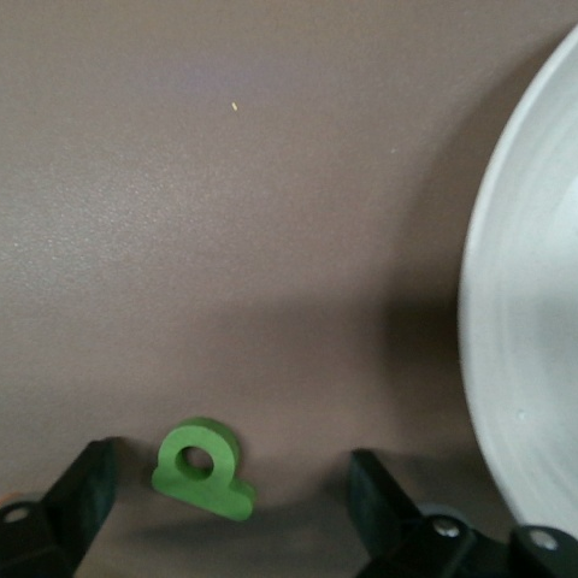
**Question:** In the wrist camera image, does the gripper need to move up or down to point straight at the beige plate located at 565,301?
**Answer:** up

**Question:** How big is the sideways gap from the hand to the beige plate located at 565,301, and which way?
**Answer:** 96 mm right

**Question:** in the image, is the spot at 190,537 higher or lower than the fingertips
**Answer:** lower

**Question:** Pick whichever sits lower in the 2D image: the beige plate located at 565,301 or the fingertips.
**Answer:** the fingertips

